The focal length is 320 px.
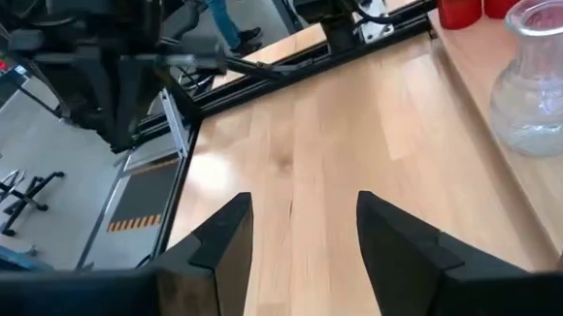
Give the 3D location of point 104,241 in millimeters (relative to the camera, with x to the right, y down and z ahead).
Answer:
(-1107, 525, 1913)

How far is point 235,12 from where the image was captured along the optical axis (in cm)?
268.5

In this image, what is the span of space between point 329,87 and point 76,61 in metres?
0.41

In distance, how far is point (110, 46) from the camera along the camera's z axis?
0.26 m

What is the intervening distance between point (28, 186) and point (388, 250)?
11.891 feet

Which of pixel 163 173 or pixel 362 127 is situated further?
pixel 163 173

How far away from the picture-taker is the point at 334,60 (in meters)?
0.59

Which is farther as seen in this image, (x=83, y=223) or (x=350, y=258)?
(x=83, y=223)

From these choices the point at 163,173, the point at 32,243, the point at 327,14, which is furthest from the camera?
the point at 32,243

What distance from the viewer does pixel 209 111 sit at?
70.2 centimetres

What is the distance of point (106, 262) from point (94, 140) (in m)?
1.63

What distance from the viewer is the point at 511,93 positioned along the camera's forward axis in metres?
0.27

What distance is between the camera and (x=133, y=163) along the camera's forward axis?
2.35 meters

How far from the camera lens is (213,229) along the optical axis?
77 millimetres

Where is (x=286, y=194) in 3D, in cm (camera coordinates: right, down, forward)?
(0.7, 5.4, 46.6)

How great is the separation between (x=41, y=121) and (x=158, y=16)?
4.39 meters

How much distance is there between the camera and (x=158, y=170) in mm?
2137

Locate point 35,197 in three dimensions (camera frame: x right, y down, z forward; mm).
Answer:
(-2221, 355, 2727)

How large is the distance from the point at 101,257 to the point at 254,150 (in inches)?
68.75

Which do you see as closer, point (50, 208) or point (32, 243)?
point (32, 243)

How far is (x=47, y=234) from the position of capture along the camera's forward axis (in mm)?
2288

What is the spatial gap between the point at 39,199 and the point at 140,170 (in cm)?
128.6

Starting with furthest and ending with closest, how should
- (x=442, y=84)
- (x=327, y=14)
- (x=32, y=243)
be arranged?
1. (x=32, y=243)
2. (x=327, y=14)
3. (x=442, y=84)
